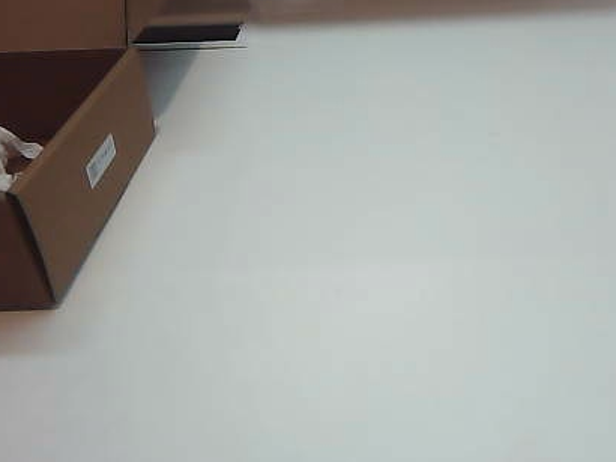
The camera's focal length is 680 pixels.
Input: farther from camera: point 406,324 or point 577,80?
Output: Point 577,80
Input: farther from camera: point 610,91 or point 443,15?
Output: Point 443,15
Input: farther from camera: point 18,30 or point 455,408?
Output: Point 18,30
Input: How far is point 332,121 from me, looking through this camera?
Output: 19.0 inches
